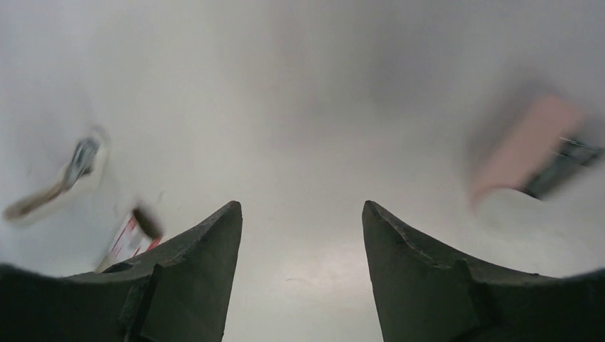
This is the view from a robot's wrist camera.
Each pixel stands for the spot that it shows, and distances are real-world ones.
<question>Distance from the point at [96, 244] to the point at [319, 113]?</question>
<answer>My estimate is 12.1 in.</answer>
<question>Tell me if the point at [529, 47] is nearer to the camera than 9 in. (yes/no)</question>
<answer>yes</answer>
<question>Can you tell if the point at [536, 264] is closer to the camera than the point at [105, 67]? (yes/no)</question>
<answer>yes</answer>
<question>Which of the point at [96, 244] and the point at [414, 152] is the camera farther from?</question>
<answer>I'd go with the point at [96, 244].</answer>
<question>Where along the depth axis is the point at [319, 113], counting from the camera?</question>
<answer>Looks like 7.7 in.</answer>
